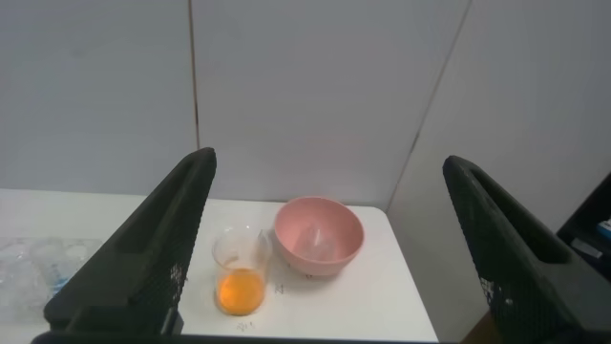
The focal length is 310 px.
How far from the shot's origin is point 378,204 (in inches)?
26.78

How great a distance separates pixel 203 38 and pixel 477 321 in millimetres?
1049

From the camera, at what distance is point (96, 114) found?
0.509 meters

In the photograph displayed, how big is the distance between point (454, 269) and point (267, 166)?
0.561 meters

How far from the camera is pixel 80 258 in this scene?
1.498 ft

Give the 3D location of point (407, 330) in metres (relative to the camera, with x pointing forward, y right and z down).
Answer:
(0.460, 0.155, 0.231)

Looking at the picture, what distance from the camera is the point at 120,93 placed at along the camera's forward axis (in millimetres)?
492

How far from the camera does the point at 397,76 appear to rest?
1.675 feet

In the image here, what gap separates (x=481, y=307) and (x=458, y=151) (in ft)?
1.843

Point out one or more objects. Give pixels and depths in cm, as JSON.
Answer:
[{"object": "pink bowl", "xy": [318, 234], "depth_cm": 57.1}]

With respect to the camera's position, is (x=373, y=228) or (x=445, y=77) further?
(x=373, y=228)

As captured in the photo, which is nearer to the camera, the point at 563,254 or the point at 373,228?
the point at 563,254

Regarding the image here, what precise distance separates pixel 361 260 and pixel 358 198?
5.84 inches

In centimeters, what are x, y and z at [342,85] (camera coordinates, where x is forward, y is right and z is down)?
(51.2, 6.4, -14.8)

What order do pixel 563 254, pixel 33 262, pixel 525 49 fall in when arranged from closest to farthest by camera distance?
1. pixel 563 254
2. pixel 33 262
3. pixel 525 49

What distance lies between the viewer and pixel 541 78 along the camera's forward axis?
0.508 metres

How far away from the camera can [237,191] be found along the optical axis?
0.625 m

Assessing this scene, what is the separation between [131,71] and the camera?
473 mm
